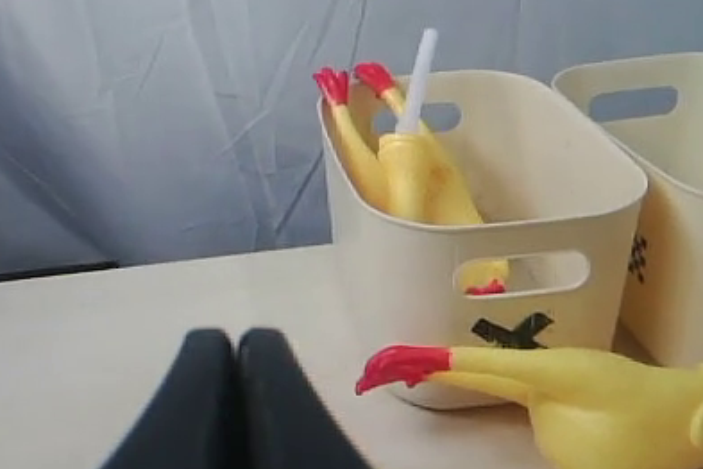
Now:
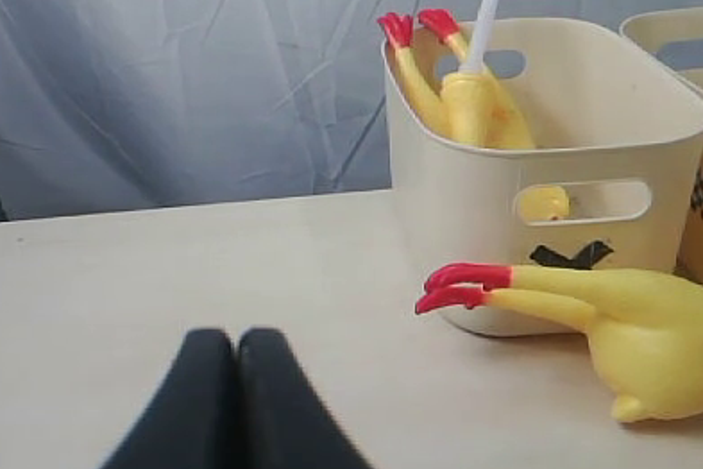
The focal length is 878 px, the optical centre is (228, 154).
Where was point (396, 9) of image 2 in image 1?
[332, 63]
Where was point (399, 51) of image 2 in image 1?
[336, 108]
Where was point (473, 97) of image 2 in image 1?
[410, 160]
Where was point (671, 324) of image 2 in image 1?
[612, 406]
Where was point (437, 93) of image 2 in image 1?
[375, 154]
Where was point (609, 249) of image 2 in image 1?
[549, 320]
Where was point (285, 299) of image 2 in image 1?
hidden
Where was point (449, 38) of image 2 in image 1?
[386, 93]
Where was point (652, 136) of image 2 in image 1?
[588, 198]
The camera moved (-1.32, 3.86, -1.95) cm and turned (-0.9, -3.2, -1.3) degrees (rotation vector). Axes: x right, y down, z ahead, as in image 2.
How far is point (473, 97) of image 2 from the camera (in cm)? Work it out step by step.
Match in image 1: (410, 160)
Lens distortion: small
Corrected for the turn = (410, 160) rotated by (0.9, 3.2, 1.3) degrees = (462, 151)
Parallax in y = 151 - 97 = 54 px
Pixels from centre = 151 - 154 = -3 px
Depth = (focal length * move down - pixels from centre * move ahead) / parallax = (878 * 3.86 - (-3) * (-1.95)) / 54 = (3389.08 - 5.85) / 54 = 3383.23 / 54 = 62.7 cm
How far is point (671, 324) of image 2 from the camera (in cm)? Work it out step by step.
Match in image 1: (612, 406)
Lens distortion: small
Corrected for the turn = (612, 406) rotated by (0.9, 3.2, 1.3) degrees = (664, 407)
Parallax in y = 407 - 324 = 83 px
Pixels from centre = 407 - 154 = 253 px
Depth = (focal length * move down - pixels from centre * move ahead) / parallax = (878 * 3.86 - 253 * (-1.95)) / 83 = (3389.08 - (-493.35)) / 83 = 3882.43 / 83 = 46.8 cm
